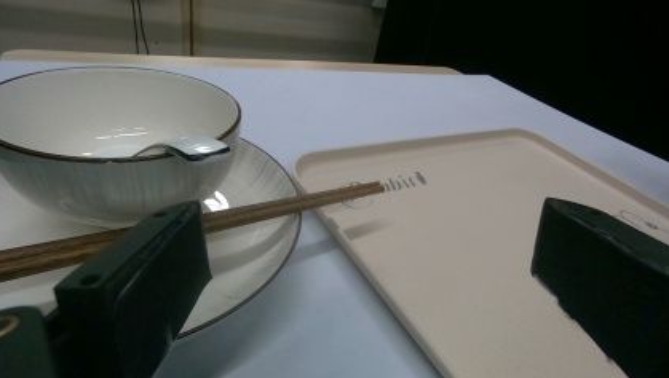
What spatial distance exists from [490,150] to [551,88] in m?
0.69

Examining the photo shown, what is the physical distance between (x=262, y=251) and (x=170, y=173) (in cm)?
7.1

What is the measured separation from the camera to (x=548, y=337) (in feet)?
0.68

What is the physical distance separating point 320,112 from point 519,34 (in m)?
0.89

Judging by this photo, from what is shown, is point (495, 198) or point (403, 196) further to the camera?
point (495, 198)

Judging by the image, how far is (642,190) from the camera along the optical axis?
1.382 ft

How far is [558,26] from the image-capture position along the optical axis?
89.9 cm

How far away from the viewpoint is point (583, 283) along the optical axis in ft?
0.24

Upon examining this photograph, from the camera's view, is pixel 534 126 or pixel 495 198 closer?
pixel 495 198

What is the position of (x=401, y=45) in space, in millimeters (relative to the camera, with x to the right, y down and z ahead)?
(287, -614, 1473)

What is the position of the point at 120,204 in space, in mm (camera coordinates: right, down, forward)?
(-94, 7, 150)

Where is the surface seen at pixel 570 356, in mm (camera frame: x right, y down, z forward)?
(137, 97, 199)

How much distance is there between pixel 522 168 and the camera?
39.2 cm

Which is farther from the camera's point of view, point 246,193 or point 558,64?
point 558,64

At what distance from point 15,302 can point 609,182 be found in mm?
530

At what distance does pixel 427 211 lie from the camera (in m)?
0.28

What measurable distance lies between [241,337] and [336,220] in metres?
0.10

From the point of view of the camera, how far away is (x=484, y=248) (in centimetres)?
26.1

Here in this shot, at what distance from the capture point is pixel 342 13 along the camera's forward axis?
1.70m

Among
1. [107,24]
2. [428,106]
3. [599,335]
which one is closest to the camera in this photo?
[599,335]

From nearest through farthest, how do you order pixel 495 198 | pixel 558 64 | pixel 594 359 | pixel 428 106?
pixel 594 359 → pixel 495 198 → pixel 428 106 → pixel 558 64

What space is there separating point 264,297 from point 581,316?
0.15 m

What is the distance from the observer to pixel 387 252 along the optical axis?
233mm
